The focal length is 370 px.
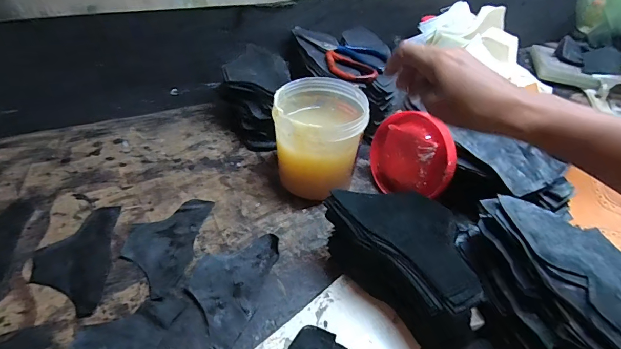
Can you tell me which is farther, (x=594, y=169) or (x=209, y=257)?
(x=209, y=257)

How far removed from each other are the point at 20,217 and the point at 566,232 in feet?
2.029

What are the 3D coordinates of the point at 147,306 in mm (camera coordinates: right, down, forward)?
(-169, 137, 392)

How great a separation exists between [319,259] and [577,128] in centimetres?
29.0

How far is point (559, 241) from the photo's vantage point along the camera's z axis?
13.74 inches

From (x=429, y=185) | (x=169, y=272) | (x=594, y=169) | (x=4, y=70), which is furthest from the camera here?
(x=4, y=70)

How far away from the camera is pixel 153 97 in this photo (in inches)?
27.49

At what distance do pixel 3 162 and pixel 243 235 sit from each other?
14.94 inches

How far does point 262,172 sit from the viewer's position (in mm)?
555

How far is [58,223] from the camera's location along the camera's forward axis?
0.467 metres

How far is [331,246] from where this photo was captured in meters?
0.423

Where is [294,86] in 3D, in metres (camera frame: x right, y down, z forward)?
(-0.022, -0.120, 0.503)

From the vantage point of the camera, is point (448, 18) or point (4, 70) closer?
point (4, 70)

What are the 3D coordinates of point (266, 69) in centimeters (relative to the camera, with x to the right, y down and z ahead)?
(-6.9, -16.4, 57.9)

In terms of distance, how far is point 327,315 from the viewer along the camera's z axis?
37.2cm

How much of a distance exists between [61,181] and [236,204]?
24.7 cm

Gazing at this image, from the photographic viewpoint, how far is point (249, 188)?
0.530m

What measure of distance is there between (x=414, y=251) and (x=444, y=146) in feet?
0.541

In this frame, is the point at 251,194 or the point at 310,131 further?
the point at 251,194

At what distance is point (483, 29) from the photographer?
2.438 feet

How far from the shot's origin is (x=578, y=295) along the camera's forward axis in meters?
0.302

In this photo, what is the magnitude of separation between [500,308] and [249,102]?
16.42 inches

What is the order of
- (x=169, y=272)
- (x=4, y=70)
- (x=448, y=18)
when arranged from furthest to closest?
1. (x=448, y=18)
2. (x=4, y=70)
3. (x=169, y=272)
